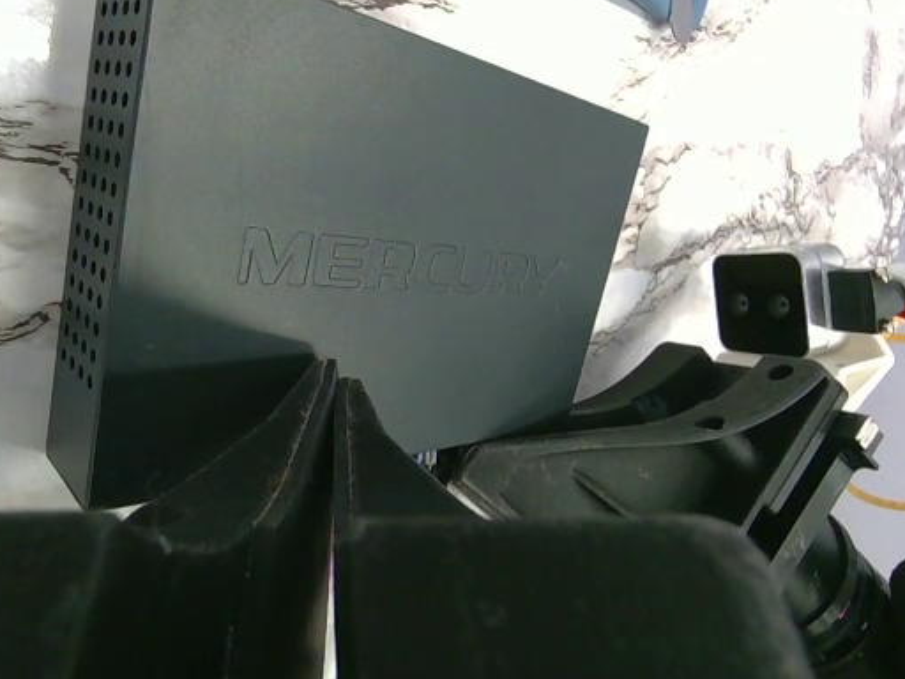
Question: How far should the hand move laterally to line up with the black connector at (x=868, y=301)? Tell me briefly.
Answer: 7.4 in right, roughly.

Question: Compute the distance along the gripper's forward axis from the finger tips to the black connector at (x=868, y=301). Tell me briefly.
Answer: 3.0 in more.

